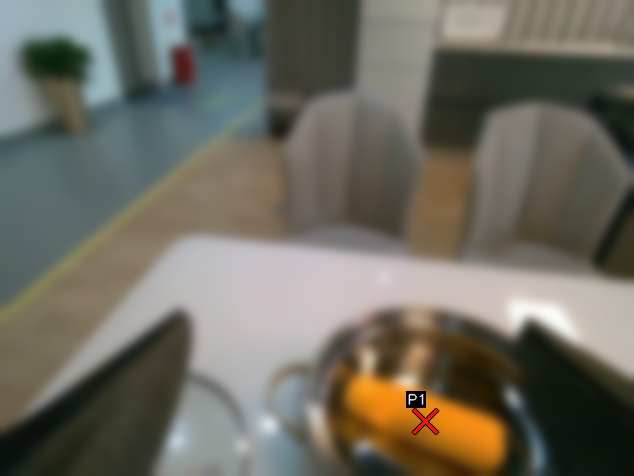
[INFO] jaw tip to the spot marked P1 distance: 0.341 metres
